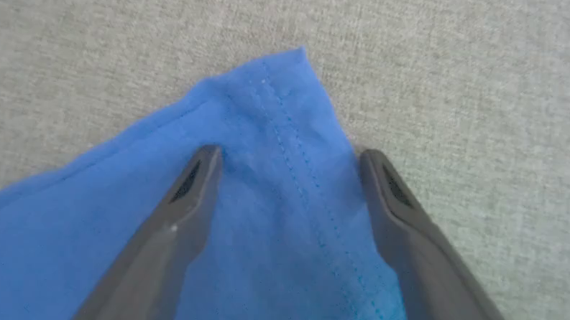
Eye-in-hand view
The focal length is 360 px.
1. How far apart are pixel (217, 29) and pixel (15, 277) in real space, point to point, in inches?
3.4 in
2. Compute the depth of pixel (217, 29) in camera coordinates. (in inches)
4.0 in
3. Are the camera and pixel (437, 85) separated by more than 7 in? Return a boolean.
False
